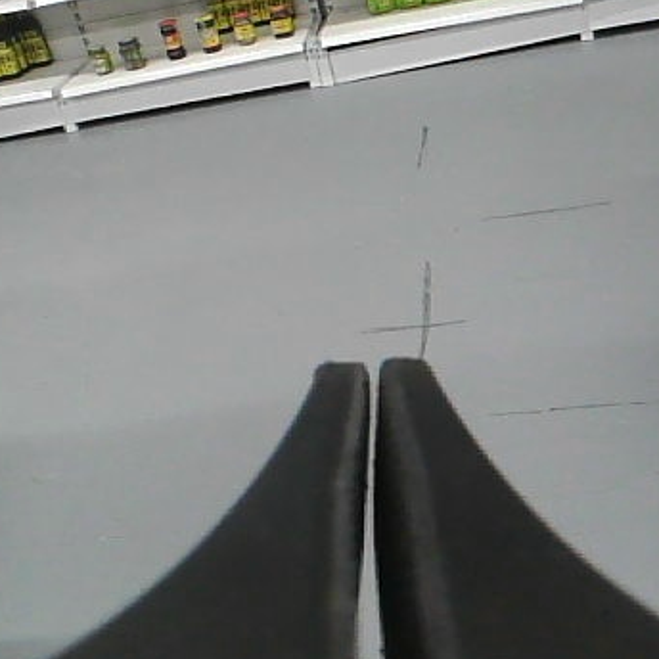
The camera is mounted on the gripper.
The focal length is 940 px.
**How far are the tips of the gripper jaws from the black divider at (487, 598)?
[A] 5 centimetres [B] 10 centimetres**
[A]

